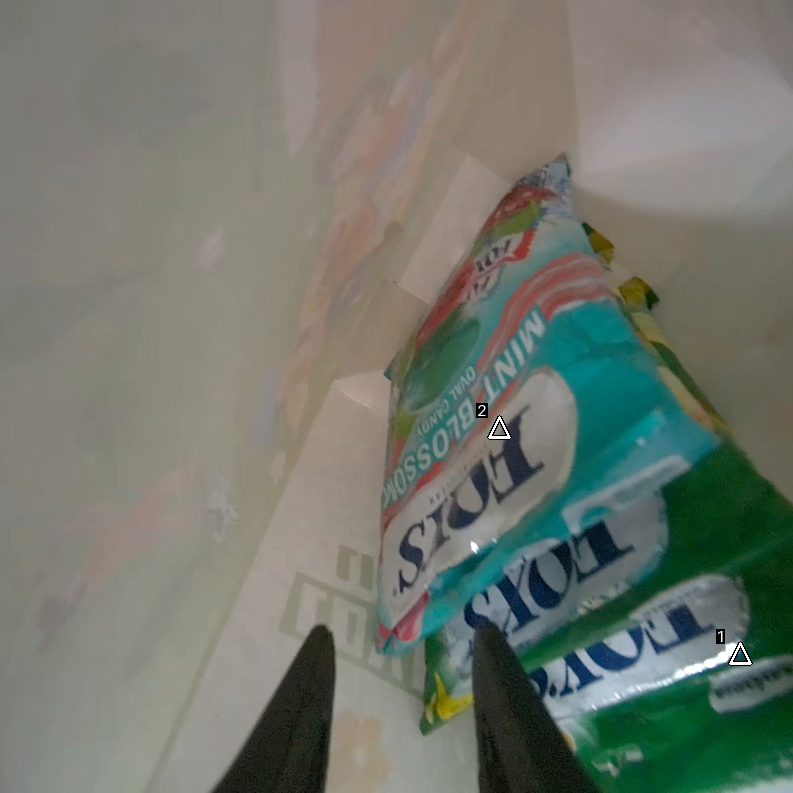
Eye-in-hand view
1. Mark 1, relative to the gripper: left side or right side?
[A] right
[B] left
A
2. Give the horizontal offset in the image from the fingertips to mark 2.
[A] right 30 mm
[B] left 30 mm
A
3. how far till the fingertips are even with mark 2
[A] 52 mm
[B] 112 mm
A
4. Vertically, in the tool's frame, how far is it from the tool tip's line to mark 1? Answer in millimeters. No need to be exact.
down 10 mm
